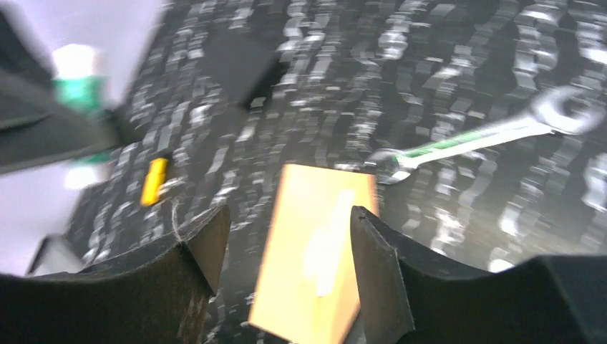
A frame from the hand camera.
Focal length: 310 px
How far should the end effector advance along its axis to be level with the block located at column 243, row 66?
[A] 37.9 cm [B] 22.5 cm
A
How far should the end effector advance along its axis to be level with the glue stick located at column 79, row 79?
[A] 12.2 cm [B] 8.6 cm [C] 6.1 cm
C
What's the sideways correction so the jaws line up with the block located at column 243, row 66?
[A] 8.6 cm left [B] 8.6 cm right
A
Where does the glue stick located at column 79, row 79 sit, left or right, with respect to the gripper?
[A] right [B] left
B
